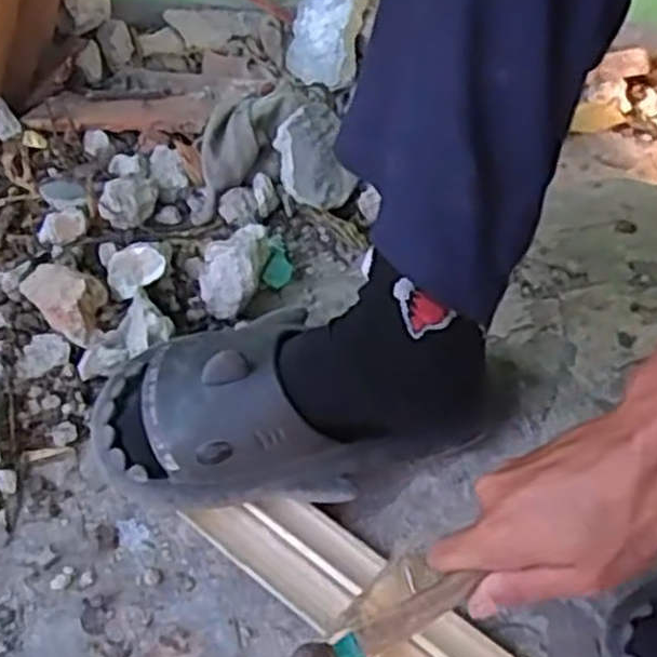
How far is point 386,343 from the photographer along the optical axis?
1.777ft

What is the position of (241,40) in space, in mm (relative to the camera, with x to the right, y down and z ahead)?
(-94, -314, 879)

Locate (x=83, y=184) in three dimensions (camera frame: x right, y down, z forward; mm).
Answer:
(-225, -133, 739)

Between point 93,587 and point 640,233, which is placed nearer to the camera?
point 93,587

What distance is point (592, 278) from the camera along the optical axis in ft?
2.45

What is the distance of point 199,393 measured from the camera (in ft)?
1.83

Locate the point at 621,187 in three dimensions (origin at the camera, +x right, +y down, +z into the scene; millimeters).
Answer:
(269, -135, 818)

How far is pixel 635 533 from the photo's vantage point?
446mm

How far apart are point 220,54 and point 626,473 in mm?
604

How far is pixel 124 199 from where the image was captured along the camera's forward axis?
2.352ft

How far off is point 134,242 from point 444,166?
31.6cm

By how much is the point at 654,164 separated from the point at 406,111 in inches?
16.92

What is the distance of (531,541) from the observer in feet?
1.52

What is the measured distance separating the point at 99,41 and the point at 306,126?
0.29 metres

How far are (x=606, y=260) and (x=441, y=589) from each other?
1.252ft

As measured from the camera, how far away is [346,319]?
1.873 feet

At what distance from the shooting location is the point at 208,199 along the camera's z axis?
0.74 meters

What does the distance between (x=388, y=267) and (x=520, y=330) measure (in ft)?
0.69

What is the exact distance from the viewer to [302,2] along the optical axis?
2.781ft
